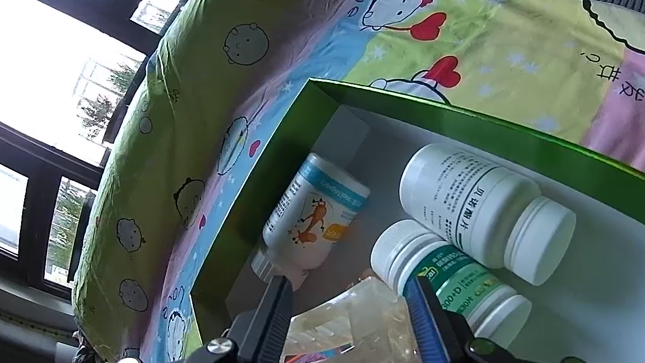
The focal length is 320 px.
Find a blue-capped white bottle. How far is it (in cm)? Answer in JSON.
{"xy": [323, 197], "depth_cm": 20.7}
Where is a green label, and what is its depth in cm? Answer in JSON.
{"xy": [460, 283], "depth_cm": 12.8}
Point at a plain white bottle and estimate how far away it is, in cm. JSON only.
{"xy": [483, 207], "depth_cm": 12.5}
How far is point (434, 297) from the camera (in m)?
0.097
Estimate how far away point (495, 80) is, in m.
0.202
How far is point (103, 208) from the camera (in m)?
0.545
